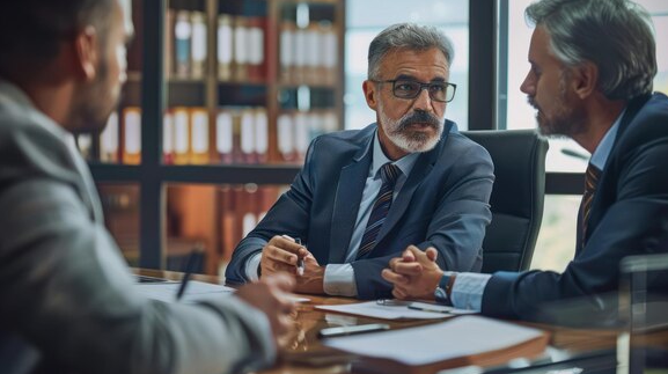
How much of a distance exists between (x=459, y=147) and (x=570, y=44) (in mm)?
571

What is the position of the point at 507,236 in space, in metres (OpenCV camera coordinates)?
(0.50, 0.14, 2.68)

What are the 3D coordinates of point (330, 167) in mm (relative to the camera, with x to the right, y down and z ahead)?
(-11, -61, 2851)

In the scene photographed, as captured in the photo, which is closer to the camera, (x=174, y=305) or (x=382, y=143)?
(x=174, y=305)

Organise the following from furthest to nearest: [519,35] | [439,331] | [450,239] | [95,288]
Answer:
[519,35] > [450,239] > [439,331] > [95,288]

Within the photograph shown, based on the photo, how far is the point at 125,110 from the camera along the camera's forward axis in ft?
17.2

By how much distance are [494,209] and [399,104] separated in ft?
1.43

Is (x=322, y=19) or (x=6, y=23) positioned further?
(x=322, y=19)

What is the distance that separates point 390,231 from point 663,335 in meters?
1.12

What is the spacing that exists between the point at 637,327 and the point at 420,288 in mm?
606

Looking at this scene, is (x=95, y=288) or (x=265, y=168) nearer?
(x=95, y=288)

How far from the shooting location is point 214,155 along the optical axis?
17.3 ft

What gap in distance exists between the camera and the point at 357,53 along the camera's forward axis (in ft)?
16.6

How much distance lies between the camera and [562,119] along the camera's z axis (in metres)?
2.32

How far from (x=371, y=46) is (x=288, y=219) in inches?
24.5

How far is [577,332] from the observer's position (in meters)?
1.75

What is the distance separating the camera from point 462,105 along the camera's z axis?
4.35 meters

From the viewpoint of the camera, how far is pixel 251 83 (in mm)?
5594

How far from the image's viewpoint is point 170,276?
97.3 inches

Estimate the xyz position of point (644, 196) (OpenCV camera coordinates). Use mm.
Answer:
(635, 19, 1902)

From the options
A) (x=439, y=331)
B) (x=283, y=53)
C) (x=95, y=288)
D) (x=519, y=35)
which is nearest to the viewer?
(x=95, y=288)

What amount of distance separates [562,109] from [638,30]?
0.90 feet

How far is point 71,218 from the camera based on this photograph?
1035 mm
